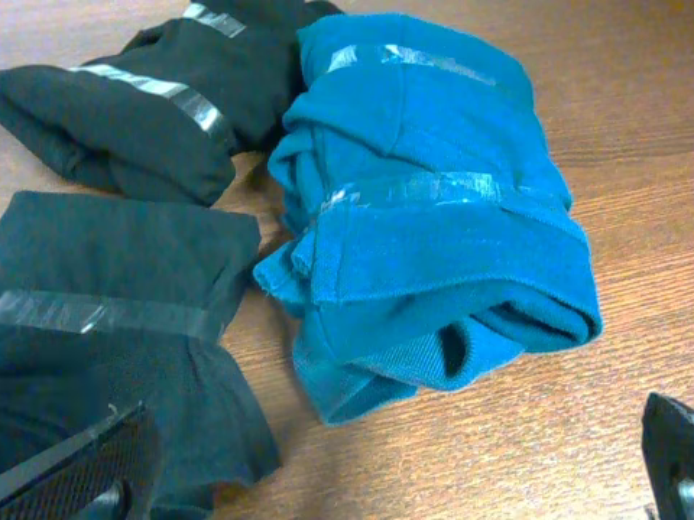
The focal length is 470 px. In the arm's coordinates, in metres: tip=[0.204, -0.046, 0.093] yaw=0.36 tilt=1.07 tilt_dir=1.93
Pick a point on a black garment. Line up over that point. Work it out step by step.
Black garment: at (136, 136)
Going straight down, the gripper lands at: (379, 511)
Gap right in the image: about -0.121 m
Gap up in the image: about 0.155 m
Image right, in the arm's axes = (cos(yaw), sin(yaw)) = (cos(0.36), sin(0.36)) = (0.936, 0.352)
Image up, in the arm's axes = (-sin(yaw), cos(yaw)) = (-0.352, 0.936)
Move = gap right * image right + gap up * image up = -0.121 * (0.936, 0.352) + 0.155 * (-0.352, 0.936) = (-0.168, 0.102) m
New position = tip + move = (0.204, -0.046) + (-0.168, 0.102) = (0.036, 0.056) m
Distance to move = sqrt((-0.168)^2 + 0.102^2) = 0.197 m
Lined up before moving (within 0.02 m)? 0.197 >= 0.02, so no
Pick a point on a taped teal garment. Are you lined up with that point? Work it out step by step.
Taped teal garment: at (433, 279)
Going straight down, the gripper lands at: (379, 511)
Gap right in the image: about 0.017 m
Gap up in the image: about 0.063 m
Image right, in the arm's axes = (cos(yaw), sin(yaw)) = (cos(0.36), sin(0.36)) = (0.936, 0.352)
Image up, in the arm's axes = (-sin(yaw), cos(yaw)) = (-0.352, 0.936)
Move = gap right * image right + gap up * image up = 0.017 * (0.936, 0.352) + 0.063 * (-0.352, 0.936) = (-0.006, 0.065) m
New position = tip + move = (0.204, -0.046) + (-0.006, 0.065) = (0.198, 0.019) m
Distance to move = sqrt((-0.006)^2 + 0.065^2) = 0.065 m
Lined up (within 0.02 m)? 0.065 >= 0.02, so no
